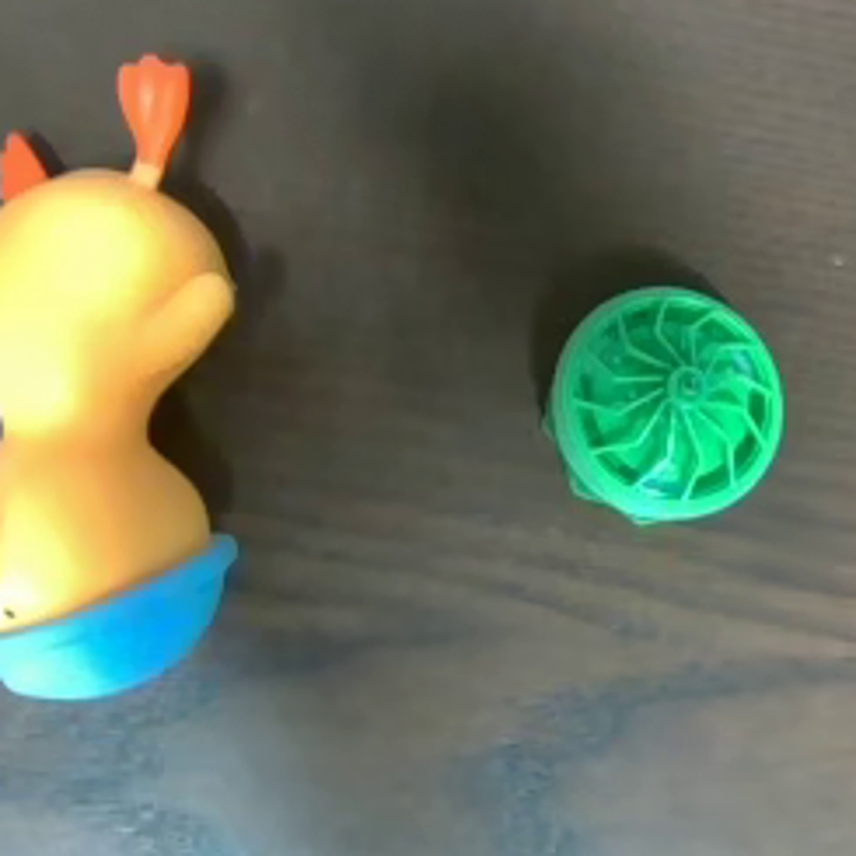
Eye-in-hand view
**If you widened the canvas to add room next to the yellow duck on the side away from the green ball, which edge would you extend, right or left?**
left

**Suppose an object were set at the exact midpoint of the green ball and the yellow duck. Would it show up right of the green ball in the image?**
no

